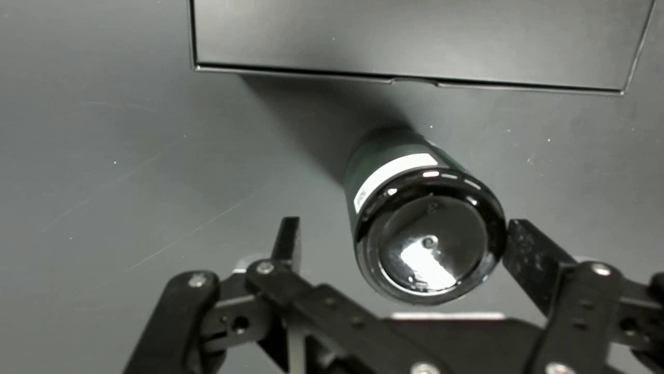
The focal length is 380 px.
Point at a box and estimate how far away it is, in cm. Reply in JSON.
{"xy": [409, 42], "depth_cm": 16.7}
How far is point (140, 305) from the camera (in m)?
0.30
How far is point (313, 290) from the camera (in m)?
0.10
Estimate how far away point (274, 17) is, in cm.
16.1
